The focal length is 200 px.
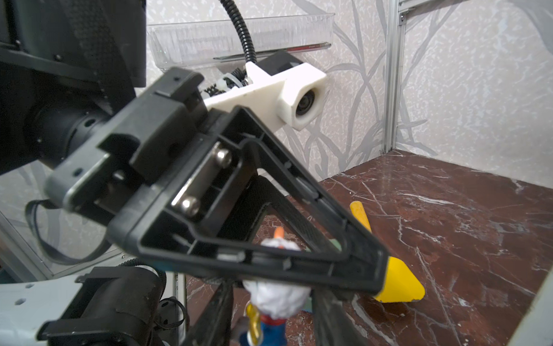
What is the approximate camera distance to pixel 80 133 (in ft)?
0.339

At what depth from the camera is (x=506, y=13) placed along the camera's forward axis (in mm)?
430

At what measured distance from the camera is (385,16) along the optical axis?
1.956ft

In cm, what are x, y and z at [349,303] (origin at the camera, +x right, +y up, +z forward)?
(10.3, -17.3, 28.7)

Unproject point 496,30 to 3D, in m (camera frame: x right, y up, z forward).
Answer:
(0.469, 0.285, 0.448)

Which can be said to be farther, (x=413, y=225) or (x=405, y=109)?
(x=405, y=109)

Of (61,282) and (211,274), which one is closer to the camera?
(211,274)

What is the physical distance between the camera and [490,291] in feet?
0.901

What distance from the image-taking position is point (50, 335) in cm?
14.2

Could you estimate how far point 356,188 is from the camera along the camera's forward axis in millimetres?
535

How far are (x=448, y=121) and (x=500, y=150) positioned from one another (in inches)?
5.00

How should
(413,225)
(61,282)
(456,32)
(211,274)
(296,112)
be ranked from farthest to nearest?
(456,32), (413,225), (61,282), (296,112), (211,274)

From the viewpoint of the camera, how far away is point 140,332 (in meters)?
0.171

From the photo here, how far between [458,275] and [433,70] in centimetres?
51.4

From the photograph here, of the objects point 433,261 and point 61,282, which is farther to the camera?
point 433,261

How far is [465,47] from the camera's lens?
49.9 cm

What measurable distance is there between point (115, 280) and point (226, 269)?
20.7cm

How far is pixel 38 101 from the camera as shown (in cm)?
11.6

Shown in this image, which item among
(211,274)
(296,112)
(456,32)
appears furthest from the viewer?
(456,32)

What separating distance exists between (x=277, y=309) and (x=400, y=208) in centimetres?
45.4

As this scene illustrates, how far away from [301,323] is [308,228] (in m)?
0.229

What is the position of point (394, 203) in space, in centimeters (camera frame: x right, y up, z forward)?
(26.1, -6.4, 45.6)

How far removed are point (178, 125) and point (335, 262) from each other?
0.233 ft
